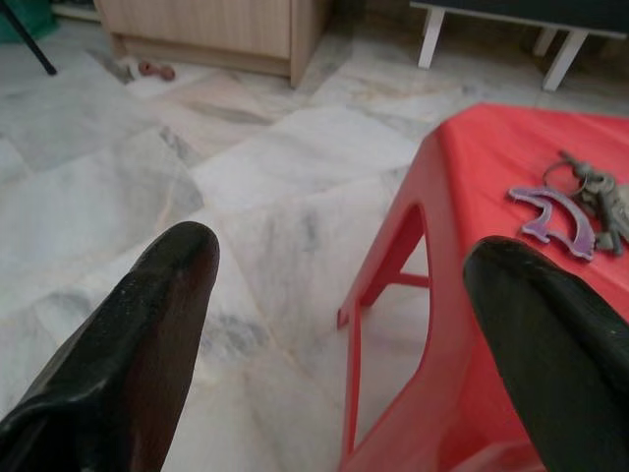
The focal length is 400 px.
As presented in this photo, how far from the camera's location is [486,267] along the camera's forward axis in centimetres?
9.3

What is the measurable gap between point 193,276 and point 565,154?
0.29 meters

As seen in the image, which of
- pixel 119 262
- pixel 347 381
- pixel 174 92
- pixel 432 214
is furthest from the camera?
pixel 174 92

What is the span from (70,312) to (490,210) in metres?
0.68

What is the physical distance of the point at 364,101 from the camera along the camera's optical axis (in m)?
1.13

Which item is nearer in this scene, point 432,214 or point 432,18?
point 432,214

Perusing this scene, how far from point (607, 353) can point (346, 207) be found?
0.81 m

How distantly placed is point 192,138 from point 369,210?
471 millimetres

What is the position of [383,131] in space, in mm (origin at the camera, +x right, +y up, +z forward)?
(175, 277, 1047)

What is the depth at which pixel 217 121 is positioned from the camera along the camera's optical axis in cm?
101.9

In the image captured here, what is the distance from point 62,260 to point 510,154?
0.76 metres

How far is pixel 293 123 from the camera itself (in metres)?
1.04

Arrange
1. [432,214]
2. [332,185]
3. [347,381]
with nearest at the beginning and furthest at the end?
1. [432,214]
2. [347,381]
3. [332,185]

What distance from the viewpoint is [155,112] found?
1028 mm

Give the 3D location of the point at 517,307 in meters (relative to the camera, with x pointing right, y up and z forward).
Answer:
(0.040, -0.014, 0.080)

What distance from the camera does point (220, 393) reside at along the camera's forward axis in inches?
23.51

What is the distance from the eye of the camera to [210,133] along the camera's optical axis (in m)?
0.99

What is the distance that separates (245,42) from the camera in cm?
107.1

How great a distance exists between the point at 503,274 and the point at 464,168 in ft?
0.69

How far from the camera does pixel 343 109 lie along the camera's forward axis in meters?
1.10

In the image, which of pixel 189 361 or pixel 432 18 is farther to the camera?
pixel 432 18

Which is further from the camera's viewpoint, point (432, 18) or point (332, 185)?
point (432, 18)

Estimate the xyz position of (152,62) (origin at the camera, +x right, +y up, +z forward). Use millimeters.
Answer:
(-490, 519, 1178)
